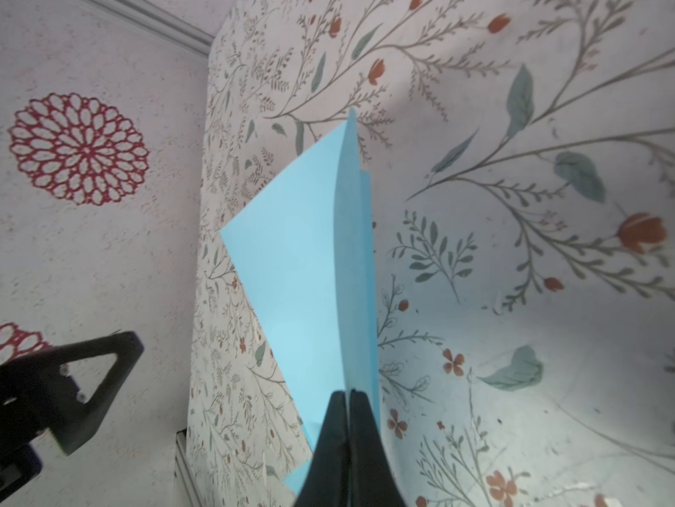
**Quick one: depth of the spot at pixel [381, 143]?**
18.3cm

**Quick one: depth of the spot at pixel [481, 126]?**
13.2cm

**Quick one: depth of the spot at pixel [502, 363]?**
12.2cm

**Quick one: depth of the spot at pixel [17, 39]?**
43.9cm

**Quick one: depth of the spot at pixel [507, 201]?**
12.2cm

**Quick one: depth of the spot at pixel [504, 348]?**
12.2cm

